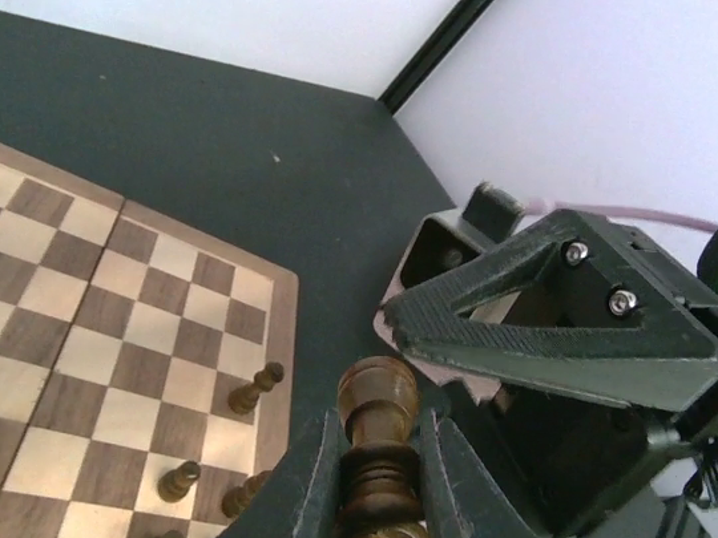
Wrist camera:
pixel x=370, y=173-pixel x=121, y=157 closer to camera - Pixel x=121, y=157
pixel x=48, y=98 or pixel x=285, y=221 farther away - Pixel x=285, y=221
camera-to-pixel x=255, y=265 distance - 42 centimetres
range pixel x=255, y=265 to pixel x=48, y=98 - 21 centimetres
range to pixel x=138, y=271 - 35 centimetres
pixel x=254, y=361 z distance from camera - 36 centimetres
